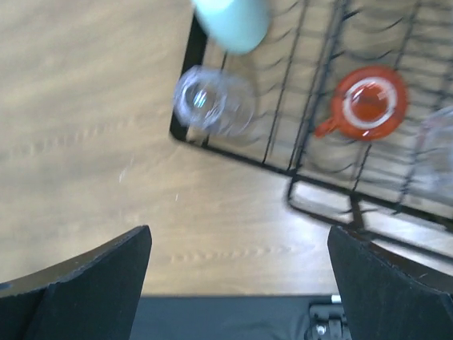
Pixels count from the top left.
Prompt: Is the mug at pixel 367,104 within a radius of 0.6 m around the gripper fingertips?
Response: Yes

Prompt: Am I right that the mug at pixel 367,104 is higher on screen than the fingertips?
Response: Yes

